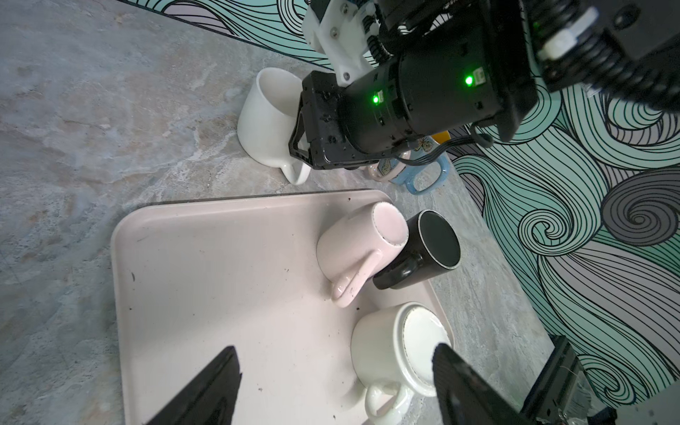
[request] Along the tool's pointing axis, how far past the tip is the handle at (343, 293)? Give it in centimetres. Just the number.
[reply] 13.9
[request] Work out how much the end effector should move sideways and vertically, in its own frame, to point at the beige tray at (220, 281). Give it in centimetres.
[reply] 11.5 to the left, 7.5 down
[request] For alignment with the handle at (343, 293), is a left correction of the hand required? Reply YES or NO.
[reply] NO
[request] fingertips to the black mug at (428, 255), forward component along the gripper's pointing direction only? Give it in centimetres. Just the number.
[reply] 17.4
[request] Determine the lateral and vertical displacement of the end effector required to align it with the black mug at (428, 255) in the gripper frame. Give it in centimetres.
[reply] 11.5 to the right, 7.7 down
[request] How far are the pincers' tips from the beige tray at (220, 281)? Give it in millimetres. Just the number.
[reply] 191
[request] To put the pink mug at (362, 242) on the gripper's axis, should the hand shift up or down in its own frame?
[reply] down
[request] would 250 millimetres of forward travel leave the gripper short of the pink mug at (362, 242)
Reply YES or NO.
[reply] NO
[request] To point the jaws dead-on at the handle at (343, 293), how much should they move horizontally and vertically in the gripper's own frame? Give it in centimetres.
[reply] 1.2 to the right, 9.7 down
